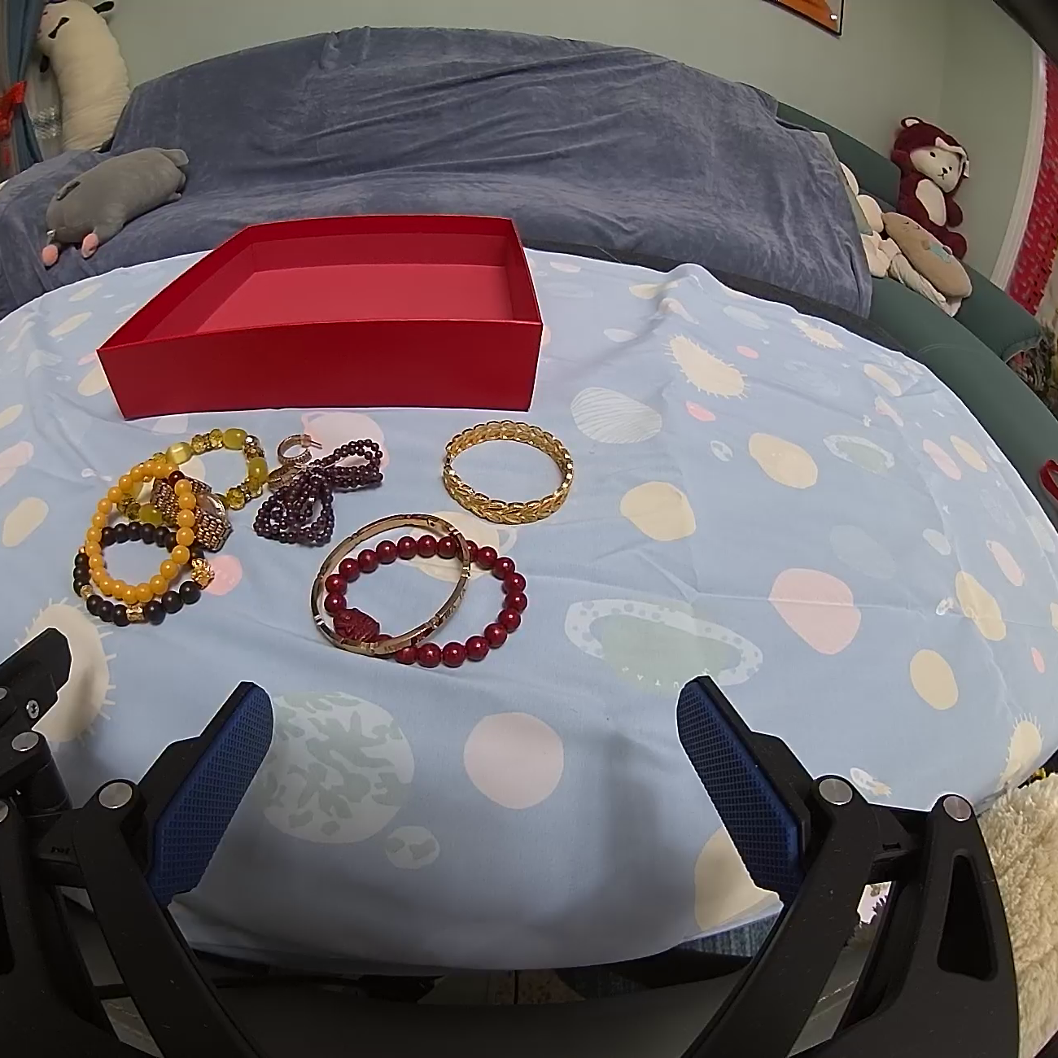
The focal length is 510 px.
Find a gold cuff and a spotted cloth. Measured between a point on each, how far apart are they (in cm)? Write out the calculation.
Gold cuff: pixel (502, 512), depth ~ 19.8 cm
Spotted cloth: pixel (787, 516), depth ~ 21.3 cm
Offset in the image plane ~ 14.1 cm
Depth offset = 21.3 - 19.8 = 1.5 cm
Distance = sqrt(offset in the image plane**2 + depth offset**2) = sqrt(14.1**2 + 1.5**2) = 14.2 cm
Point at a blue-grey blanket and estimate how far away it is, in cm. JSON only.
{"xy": [596, 145], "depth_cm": 93.9}
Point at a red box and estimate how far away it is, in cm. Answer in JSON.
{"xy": [402, 325], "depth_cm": 21.0}
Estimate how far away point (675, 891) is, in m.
0.111
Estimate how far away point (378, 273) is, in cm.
37.6
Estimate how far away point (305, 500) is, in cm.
19.4
